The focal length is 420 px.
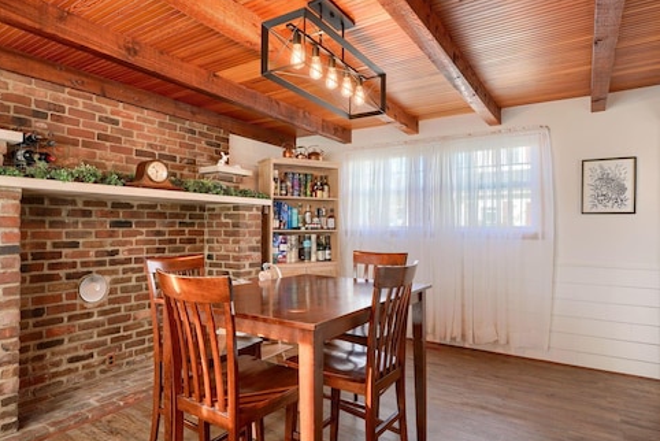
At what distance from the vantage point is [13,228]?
223cm

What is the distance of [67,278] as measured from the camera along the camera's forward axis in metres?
2.94

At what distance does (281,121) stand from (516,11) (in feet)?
7.09

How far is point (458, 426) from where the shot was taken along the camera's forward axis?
2540mm

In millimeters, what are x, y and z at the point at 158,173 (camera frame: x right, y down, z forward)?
(-1294, -351, 3117)

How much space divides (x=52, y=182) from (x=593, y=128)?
4.11 m

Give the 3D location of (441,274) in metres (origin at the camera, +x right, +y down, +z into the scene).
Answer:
(1.10, 0.55, 4.24)

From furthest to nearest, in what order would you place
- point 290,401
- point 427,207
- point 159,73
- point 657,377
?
1. point 427,207
2. point 657,377
3. point 159,73
4. point 290,401

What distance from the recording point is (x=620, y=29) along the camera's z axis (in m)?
2.63

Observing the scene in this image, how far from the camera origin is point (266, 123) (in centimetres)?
452

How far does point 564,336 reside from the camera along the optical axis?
3.75m

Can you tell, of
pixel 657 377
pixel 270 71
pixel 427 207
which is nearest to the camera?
pixel 270 71

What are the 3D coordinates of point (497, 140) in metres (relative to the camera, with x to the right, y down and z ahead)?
(1.56, -0.74, 4.06)

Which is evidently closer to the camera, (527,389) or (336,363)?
(336,363)

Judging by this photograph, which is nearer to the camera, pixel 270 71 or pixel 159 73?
pixel 270 71

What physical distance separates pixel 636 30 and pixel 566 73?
64cm

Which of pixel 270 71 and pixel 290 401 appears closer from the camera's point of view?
pixel 290 401

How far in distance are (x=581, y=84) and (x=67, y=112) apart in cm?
391

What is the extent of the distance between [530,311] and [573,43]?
2231 millimetres

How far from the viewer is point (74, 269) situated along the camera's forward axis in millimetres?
2986

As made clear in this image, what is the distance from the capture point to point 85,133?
306 cm

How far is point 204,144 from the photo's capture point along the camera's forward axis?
4.01 m

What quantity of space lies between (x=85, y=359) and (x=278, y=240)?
6.74ft
